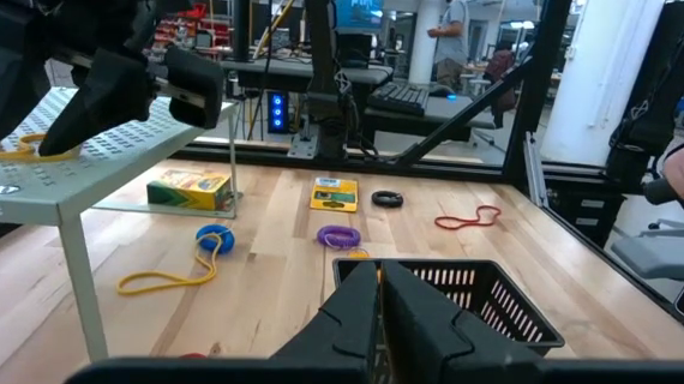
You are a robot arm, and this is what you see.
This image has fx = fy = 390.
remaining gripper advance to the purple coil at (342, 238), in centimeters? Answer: 36.1
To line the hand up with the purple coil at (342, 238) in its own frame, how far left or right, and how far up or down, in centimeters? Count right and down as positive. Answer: (-1.4, 15.2)
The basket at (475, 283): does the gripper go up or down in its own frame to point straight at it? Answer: down
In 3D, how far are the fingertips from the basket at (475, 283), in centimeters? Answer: 29.3
